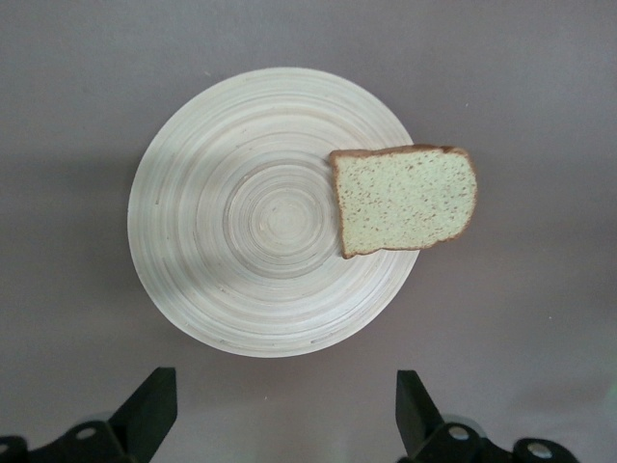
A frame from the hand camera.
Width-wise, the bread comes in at 13.9 cm.
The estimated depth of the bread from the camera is 37.8 cm.
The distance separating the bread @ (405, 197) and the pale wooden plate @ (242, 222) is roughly 16.8 cm.
